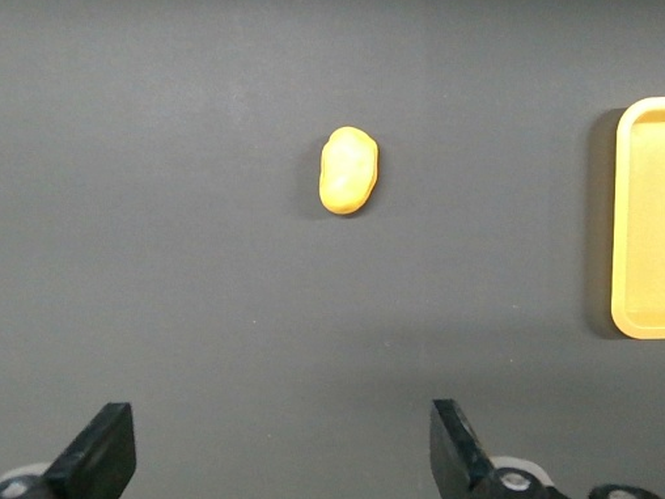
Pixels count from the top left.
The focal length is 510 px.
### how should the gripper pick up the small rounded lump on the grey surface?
close the jaws gently across its narrower sides so it doesn't slip or get squashed.

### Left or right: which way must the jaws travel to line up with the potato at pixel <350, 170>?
The potato at pixel <350, 170>? right.

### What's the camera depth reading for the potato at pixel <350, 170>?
Maybe 53.3 centimeters.

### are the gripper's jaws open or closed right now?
open, set wide apart

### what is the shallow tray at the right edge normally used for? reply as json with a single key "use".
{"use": "holding or carrying small items"}

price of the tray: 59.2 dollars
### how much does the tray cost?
the tray costs 59.2 dollars.

